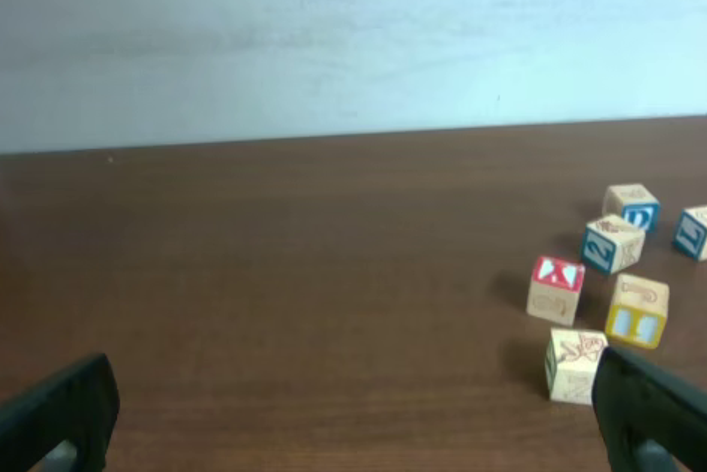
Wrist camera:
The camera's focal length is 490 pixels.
1. how wide the green-printed block at 613,245 is in centimeters? Format: JSON
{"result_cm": 4.3}
2. The green-printed block at 613,245 vs the tan-marked block at 638,310, which is nearer the lens? Format: JSON
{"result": "tan-marked block"}
3. If I'm looking through this camera, how far away is the red-lettered cube in centimeters? Format: JSON
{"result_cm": 32.4}
